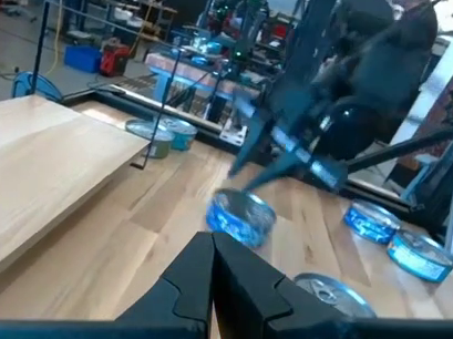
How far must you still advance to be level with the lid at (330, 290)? 19.9 centimetres
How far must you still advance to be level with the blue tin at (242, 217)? 29.1 centimetres
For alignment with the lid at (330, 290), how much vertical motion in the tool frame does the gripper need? 15.9 centimetres down
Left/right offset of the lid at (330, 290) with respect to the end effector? 13.5 centimetres to the right
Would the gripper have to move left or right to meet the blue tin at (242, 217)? right
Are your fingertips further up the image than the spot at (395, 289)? yes
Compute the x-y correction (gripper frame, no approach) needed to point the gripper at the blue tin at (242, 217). 6.0 centimetres to the right, 12.3 centimetres down
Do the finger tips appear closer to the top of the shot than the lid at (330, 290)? yes
